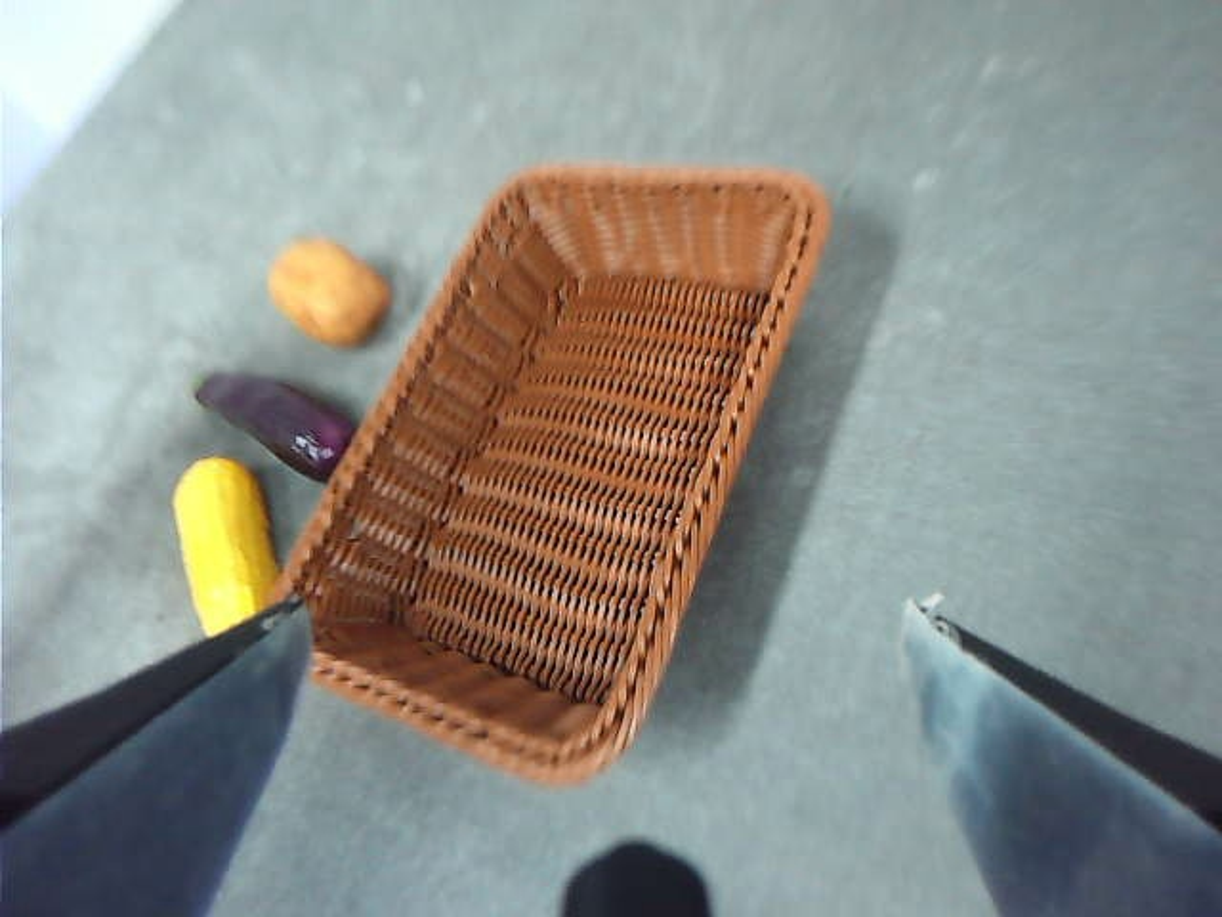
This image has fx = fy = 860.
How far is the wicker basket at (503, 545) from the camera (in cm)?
40.4
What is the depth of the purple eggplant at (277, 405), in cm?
50.8
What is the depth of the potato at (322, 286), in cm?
53.2
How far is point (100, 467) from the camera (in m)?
0.583
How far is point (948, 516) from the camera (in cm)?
36.8
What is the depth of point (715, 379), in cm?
42.9
